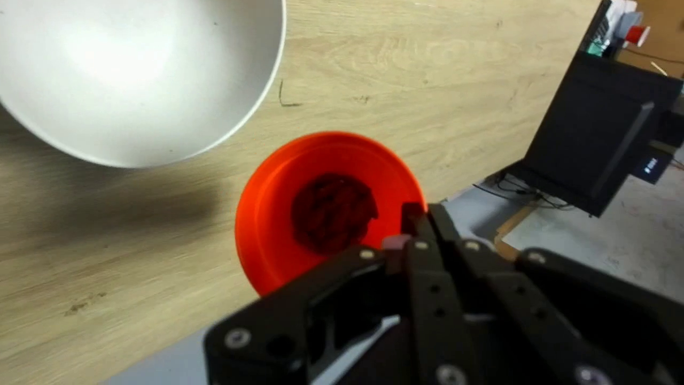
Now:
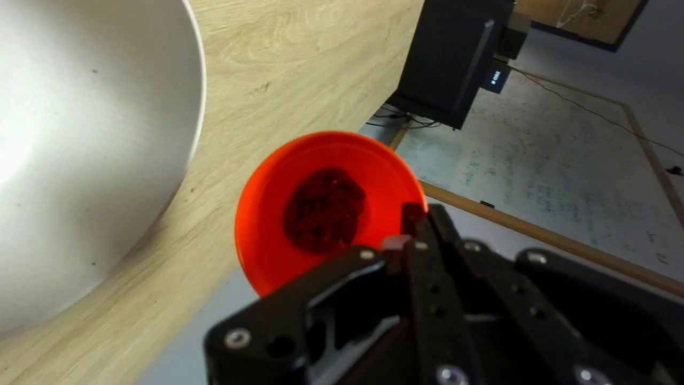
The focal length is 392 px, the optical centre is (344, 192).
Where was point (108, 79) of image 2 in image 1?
[223, 31]
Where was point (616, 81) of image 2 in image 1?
out of view
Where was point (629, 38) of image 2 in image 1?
out of view
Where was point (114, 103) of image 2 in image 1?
[223, 50]
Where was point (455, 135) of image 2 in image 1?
[592, 223]
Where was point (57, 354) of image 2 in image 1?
[144, 255]
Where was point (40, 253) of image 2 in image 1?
[144, 133]
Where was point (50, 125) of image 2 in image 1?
[179, 56]
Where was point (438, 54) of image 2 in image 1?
[580, 131]
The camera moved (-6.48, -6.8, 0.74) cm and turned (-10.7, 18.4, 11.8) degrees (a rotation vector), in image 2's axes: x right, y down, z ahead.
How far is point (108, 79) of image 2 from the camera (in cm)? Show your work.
In image 1: (223, 31)
Lens distortion: small
Corrected for the turn = (223, 31) rotated by (10.7, -18.4, -11.8) degrees = (-13, -54)
Parallax in y = -54 - 79 = -133 px
Pixels from centre = -54 - 192 = -246 px
Depth = (focal length × move down - pixels from centre × move ahead) / parallax = (392 × (-6.8) - (-246) × 0.74) / (-133) = (-2665.6 - (-182.04)) / (-133) = -2483.56 / (-133) = 18.7 cm
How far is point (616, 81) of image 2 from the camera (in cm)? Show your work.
In image 1: out of view, so can't triangulate
Depth ≈ 238.1 cm
